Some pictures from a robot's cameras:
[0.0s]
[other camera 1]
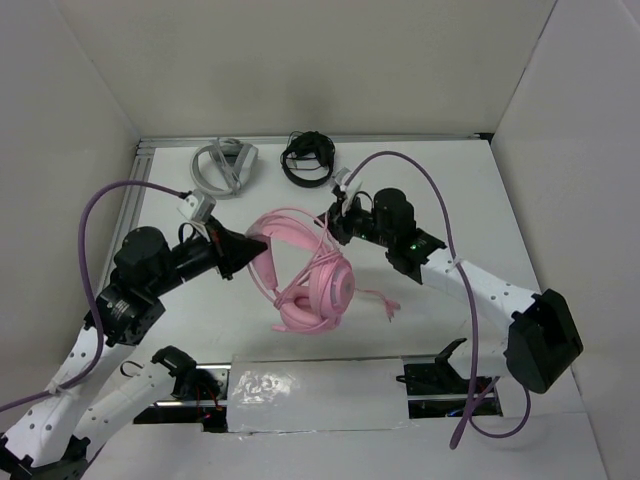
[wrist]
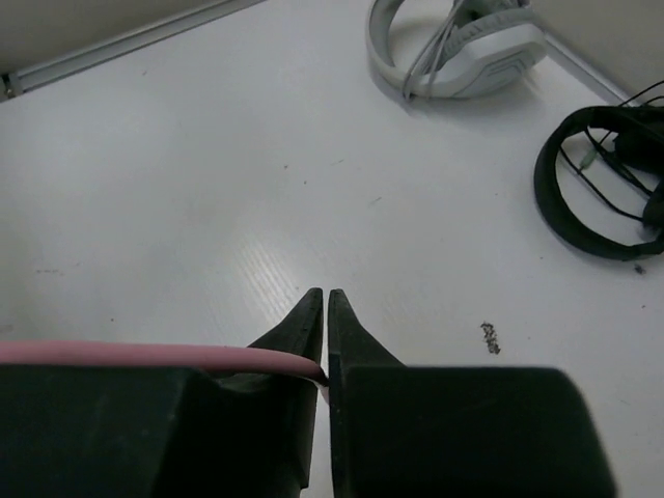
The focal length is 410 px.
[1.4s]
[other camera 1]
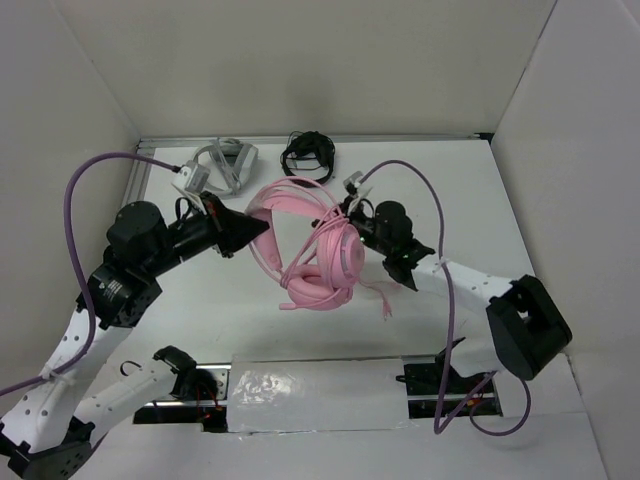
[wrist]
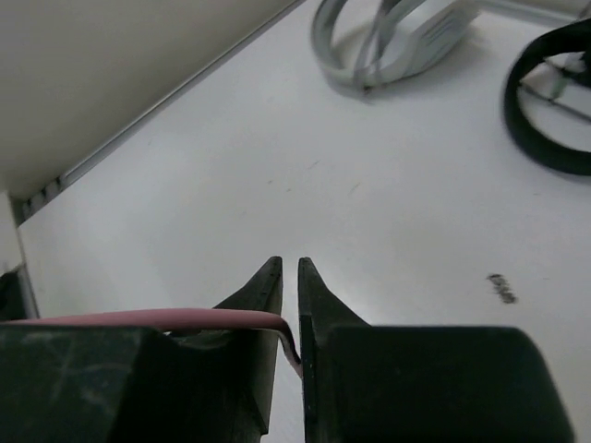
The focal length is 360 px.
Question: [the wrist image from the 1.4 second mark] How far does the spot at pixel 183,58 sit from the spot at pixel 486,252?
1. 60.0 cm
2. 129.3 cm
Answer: 1. 60.0 cm

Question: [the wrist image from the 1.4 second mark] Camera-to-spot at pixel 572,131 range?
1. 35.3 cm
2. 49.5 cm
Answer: 1. 35.3 cm

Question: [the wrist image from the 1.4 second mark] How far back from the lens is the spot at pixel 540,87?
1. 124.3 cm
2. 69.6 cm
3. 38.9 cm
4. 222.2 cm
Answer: 3. 38.9 cm

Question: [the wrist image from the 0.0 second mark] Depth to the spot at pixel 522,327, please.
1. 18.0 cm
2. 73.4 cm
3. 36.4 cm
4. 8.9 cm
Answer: 3. 36.4 cm

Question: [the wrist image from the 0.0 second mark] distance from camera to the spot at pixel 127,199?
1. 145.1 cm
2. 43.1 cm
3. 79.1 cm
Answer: 2. 43.1 cm

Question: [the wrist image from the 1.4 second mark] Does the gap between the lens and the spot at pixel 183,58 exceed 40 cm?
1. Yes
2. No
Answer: 1. Yes

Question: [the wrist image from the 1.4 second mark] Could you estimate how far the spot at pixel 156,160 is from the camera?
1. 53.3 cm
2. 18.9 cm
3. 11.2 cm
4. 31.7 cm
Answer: 1. 53.3 cm

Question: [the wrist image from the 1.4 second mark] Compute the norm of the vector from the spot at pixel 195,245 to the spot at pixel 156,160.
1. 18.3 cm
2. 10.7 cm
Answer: 1. 18.3 cm

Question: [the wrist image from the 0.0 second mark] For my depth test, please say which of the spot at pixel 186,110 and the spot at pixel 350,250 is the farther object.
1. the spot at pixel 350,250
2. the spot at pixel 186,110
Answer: 2. the spot at pixel 186,110

